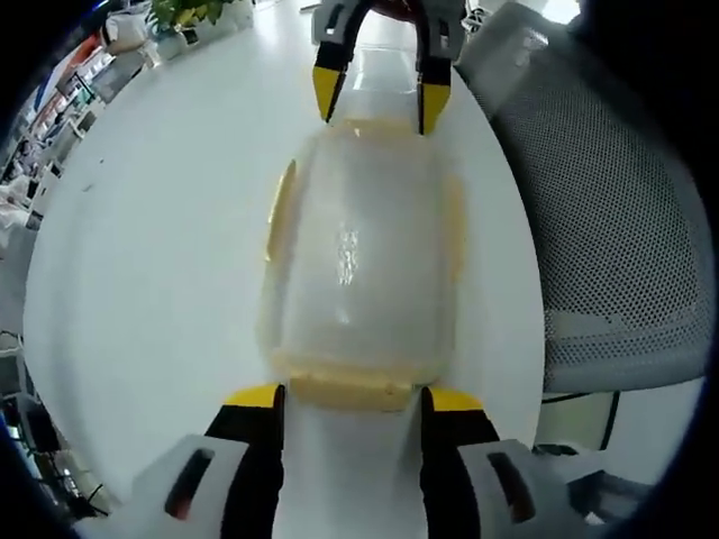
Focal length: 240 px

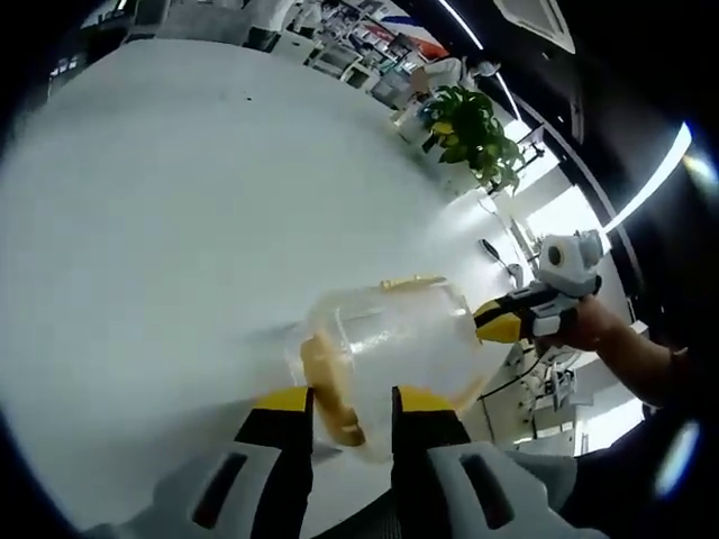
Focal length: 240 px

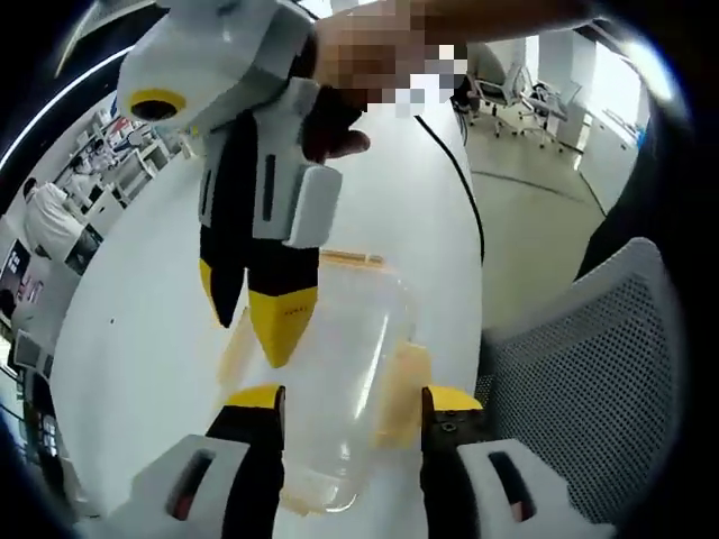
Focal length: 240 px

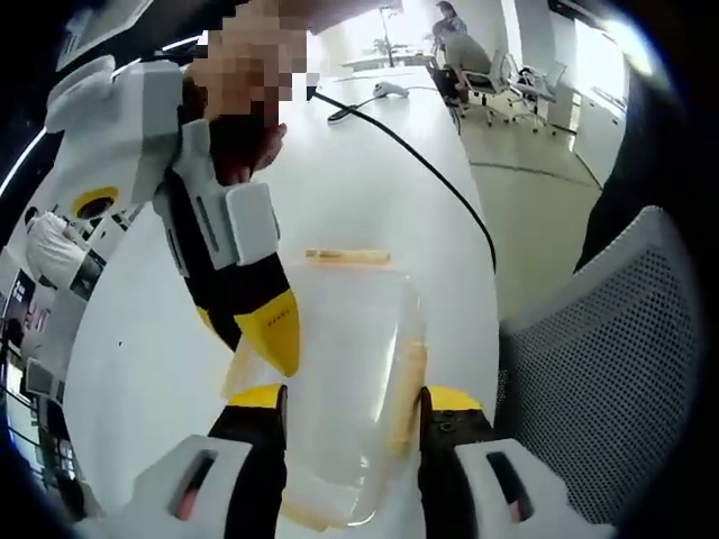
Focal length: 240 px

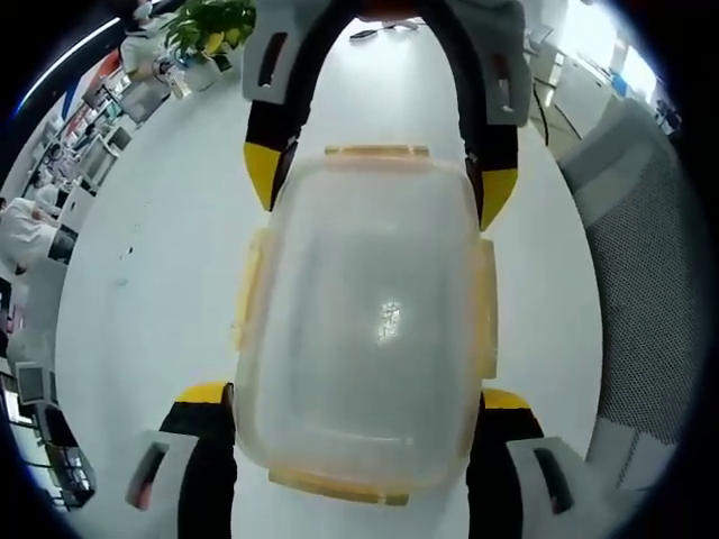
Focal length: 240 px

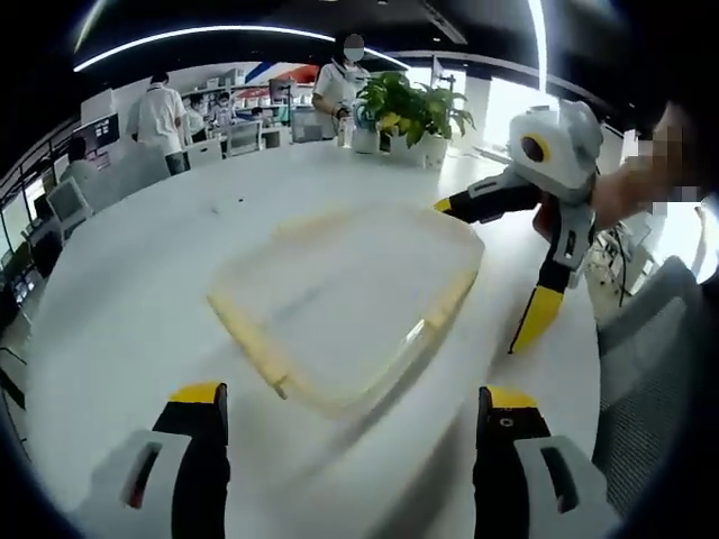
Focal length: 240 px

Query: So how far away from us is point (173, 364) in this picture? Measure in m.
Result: 0.139 m
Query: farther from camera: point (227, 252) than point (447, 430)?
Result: Yes
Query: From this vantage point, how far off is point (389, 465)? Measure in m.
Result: 0.105 m
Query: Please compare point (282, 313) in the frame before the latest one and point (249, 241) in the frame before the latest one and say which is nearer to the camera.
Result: Point (282, 313) in the frame before the latest one
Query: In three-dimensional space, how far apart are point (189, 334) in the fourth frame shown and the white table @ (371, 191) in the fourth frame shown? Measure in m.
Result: 0.322 m
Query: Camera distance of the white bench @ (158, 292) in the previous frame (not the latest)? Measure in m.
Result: 0.207 m
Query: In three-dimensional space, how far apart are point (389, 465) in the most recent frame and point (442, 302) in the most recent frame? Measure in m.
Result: 0.099 m
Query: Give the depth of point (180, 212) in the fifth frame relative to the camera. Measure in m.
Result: 0.242 m
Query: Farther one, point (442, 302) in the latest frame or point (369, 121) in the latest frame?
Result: Point (369, 121) in the latest frame
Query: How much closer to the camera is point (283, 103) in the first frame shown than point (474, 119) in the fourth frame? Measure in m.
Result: 1.942 m
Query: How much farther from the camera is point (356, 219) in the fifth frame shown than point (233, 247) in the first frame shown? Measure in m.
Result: 0.038 m
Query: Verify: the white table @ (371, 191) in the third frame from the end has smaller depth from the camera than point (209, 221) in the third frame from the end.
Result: No
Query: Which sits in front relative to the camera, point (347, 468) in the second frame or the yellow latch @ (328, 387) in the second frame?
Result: The yellow latch @ (328, 387) in the second frame
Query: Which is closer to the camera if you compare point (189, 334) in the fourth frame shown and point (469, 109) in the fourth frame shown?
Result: Point (189, 334) in the fourth frame shown
